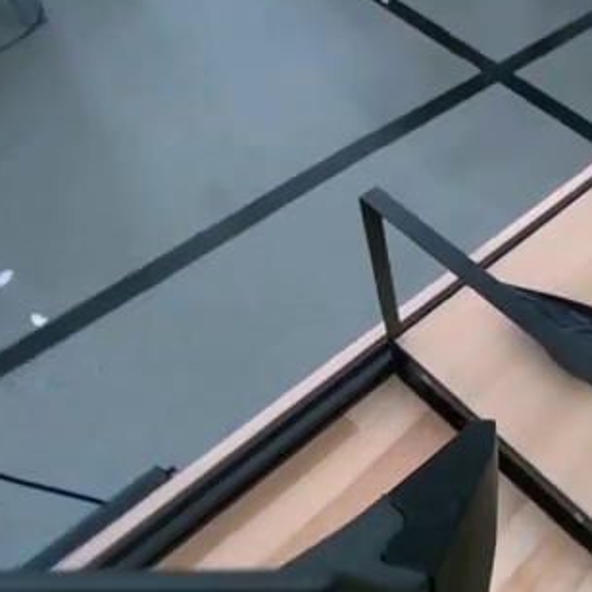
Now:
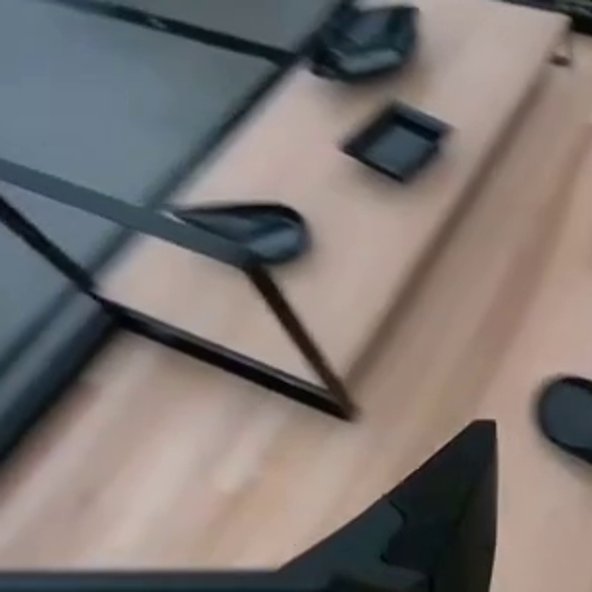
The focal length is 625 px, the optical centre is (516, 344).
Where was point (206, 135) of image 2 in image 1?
[402, 119]
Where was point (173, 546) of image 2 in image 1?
out of view
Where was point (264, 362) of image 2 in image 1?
[560, 485]
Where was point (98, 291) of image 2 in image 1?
[400, 336]
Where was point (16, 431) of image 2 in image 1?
[280, 451]
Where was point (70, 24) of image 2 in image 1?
out of view
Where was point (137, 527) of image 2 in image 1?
out of view
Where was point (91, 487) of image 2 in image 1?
hidden
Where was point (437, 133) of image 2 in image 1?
out of view
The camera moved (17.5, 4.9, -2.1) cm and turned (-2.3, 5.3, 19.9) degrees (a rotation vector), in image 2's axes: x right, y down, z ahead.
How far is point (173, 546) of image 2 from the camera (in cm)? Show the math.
In image 1: out of view, so can't triangulate
Depth ≈ 38.0 cm
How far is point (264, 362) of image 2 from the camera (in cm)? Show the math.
In image 1: (560, 485)
Lens distortion: small
Corrected for the turn = (560, 485) rotated by (2.3, -5.3, -19.9) degrees = (544, 445)
Parallax in x = 544 - 264 = 280 px
Pixels from centre = 544 - 516 = 28 px
Depth = (focal length · move right - pixels from centre · move ahead) / parallax = (625 · 17.5 - 28 · (-2.1)) / 280 = (10937.5 - (-58.8)) / 280 = 10996.3 / 280 = 39.3 cm
